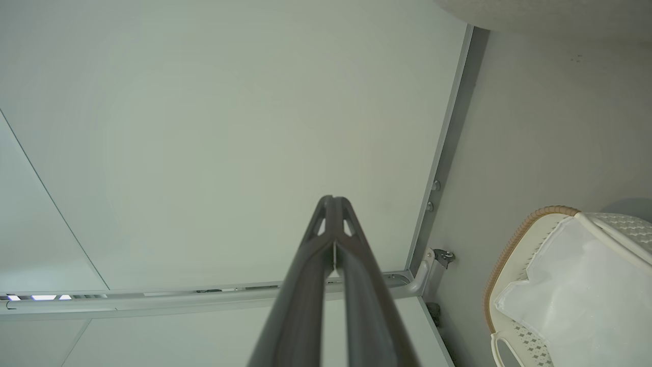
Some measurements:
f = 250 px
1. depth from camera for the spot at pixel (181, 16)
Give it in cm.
About 53.6cm.
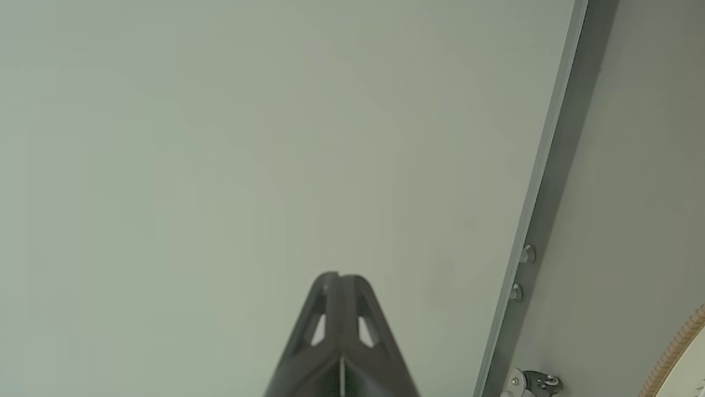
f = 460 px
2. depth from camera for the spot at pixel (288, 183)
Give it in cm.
About 74.9cm.
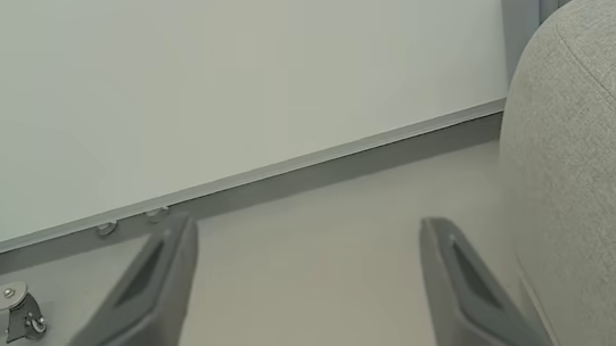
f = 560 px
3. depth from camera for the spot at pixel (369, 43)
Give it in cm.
About 72.3cm.
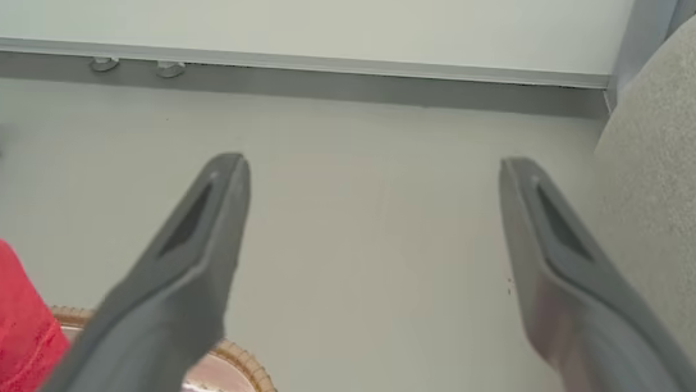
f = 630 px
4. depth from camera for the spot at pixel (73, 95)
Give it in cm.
About 86.3cm.
